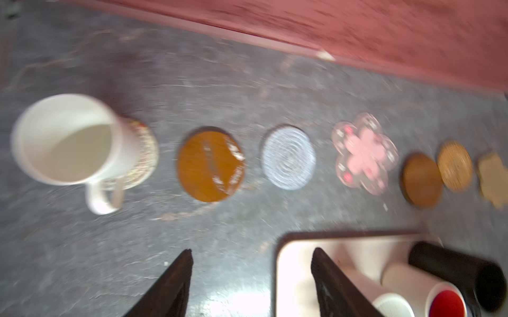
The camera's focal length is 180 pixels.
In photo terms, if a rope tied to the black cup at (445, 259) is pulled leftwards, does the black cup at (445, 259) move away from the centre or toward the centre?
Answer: toward the centre
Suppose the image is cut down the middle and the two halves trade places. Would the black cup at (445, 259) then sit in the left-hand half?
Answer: yes
